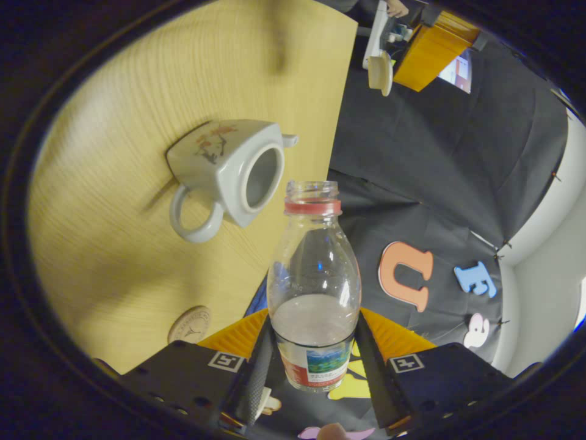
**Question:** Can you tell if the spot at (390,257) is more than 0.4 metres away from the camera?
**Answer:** yes

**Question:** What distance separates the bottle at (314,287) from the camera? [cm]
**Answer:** 9.7 centimetres

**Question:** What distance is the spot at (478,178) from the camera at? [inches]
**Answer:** 30.6 inches

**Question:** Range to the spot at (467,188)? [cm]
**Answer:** 84.8 centimetres

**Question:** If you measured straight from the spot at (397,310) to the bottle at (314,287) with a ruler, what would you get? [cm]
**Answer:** 72.3 centimetres

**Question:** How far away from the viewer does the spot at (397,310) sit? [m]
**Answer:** 0.600 metres

